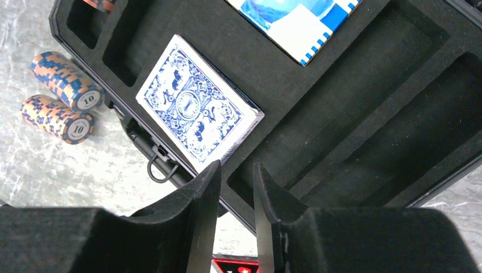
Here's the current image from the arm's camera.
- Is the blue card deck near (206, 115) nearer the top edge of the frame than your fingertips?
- Yes.
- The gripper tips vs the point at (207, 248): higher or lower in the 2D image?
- In the 2D image, the gripper tips appear higher than the point at (207, 248).
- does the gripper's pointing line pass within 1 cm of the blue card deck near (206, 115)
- No
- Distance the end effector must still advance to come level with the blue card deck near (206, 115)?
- 5.2 cm along the approach axis.
